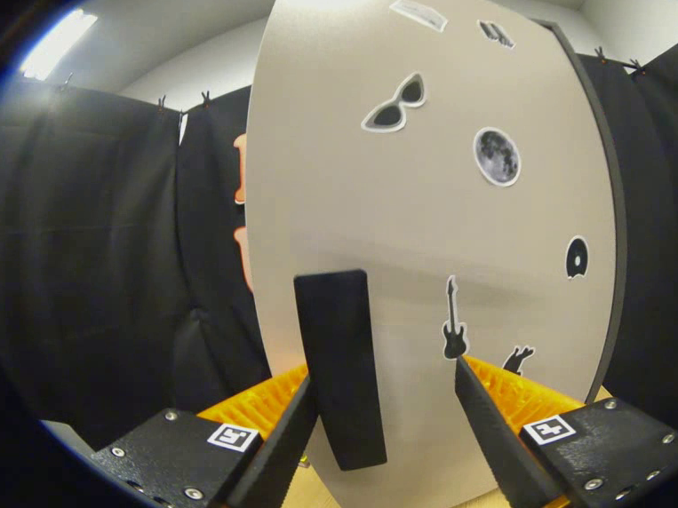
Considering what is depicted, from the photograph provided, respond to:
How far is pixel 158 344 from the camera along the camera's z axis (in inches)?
31.38

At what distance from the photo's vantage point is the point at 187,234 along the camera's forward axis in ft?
3.092

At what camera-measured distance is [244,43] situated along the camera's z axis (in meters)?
1.198

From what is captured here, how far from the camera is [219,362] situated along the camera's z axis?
914mm

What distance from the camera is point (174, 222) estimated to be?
0.950 meters

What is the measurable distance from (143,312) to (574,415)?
1044 millimetres

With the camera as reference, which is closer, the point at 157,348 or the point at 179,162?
the point at 157,348

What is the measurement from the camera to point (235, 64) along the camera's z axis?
109.8 centimetres

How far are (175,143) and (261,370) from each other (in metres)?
1.046

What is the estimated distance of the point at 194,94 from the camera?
3.598 ft

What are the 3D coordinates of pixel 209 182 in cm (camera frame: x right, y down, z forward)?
(-46.9, -28.1, 93.6)

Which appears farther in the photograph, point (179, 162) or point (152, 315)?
point (179, 162)

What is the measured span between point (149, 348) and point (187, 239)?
18.01 inches

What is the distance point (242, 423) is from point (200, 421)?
17 millimetres

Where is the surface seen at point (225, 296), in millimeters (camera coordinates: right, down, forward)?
(-378, 159, 903)

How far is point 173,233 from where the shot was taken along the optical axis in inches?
37.02
